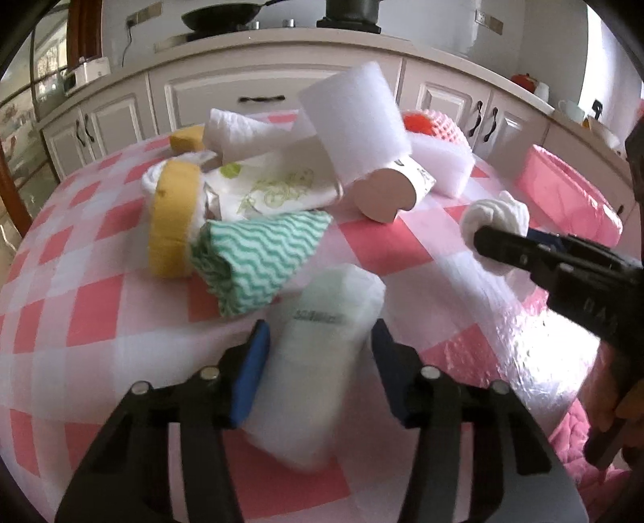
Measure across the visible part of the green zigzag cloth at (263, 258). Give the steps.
Real size ≈ 4.3 cm
Edges: (260, 218), (267, 304)
Size in the image = √((267 − 260)² + (304 − 218)²) = 86 px
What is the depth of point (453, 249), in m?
0.184
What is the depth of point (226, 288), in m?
0.109
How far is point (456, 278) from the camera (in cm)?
16.4
